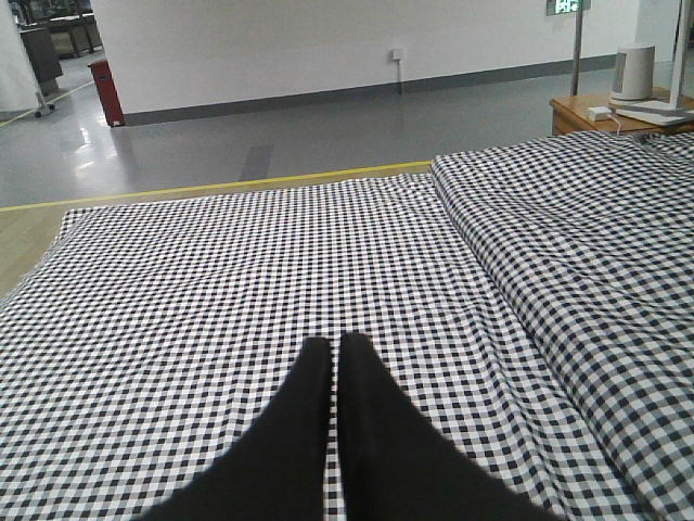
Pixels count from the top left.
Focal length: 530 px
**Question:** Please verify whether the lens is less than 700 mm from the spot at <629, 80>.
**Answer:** nope

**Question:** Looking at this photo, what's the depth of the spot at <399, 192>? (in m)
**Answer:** Looks like 1.371 m.

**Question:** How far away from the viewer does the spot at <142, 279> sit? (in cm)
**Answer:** Close to 113.2 cm.

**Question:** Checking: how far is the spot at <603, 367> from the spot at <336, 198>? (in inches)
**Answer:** Roughly 33.8 in in a straight line.

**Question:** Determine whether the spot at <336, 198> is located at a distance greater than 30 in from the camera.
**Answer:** yep

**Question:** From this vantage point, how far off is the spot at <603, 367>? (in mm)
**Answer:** Depth: 639 mm.

